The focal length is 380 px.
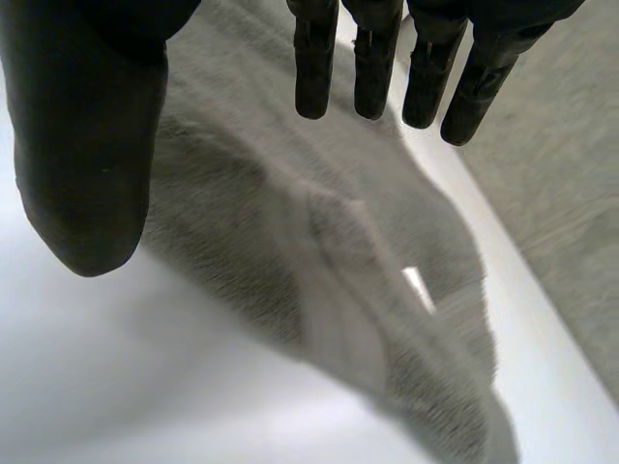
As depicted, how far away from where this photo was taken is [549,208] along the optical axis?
22.81 inches

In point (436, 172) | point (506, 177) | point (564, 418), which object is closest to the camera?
point (564, 418)

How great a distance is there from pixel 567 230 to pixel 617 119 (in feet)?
0.554

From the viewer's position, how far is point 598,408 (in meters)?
0.443

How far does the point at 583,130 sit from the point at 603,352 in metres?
0.319

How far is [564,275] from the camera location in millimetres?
551

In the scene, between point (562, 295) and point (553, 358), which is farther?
point (562, 295)

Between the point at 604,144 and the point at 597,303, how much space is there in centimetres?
22.6

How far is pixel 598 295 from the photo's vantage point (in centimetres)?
51.9

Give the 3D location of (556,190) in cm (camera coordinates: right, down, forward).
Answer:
(38.2, -5.8, 57.6)

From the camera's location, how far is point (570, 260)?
1.801 feet

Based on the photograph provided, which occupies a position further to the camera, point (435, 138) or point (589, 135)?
point (435, 138)

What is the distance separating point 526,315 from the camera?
0.463m

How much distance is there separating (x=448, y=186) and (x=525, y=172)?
0.166 metres

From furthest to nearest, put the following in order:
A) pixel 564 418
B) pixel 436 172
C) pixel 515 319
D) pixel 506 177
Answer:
pixel 506 177 > pixel 436 172 > pixel 515 319 > pixel 564 418

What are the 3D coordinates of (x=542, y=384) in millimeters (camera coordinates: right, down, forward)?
(237, 156, 378)

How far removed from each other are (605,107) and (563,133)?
0.059 metres

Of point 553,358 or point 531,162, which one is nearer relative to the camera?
point 553,358

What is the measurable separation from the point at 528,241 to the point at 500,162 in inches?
5.63

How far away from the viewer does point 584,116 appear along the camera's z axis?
22.24 inches

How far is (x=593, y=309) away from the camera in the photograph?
20.45 inches

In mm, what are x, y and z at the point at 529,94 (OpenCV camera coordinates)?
(372, -224, 629)

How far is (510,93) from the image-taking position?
2.146 ft
